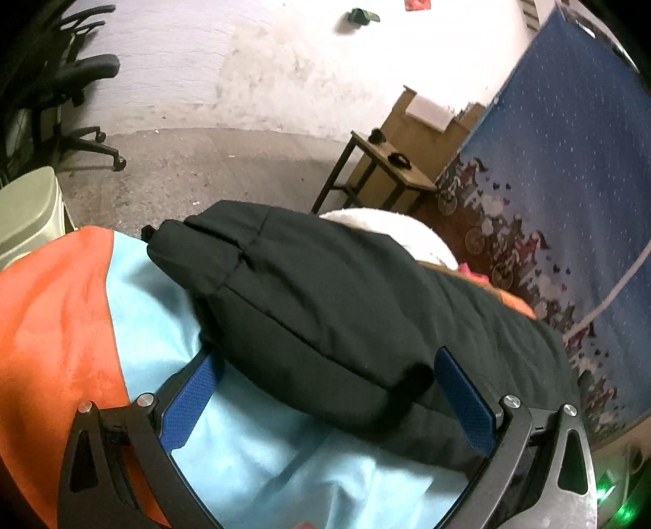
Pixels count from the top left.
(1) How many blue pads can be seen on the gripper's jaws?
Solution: Two blue pads
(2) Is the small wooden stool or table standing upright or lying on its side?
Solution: It is standing upright on its legs.
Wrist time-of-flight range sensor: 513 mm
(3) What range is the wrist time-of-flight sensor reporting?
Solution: 513 mm
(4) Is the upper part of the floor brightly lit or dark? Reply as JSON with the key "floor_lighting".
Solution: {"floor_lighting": "bright"}
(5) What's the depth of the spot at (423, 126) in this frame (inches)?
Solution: 37.7
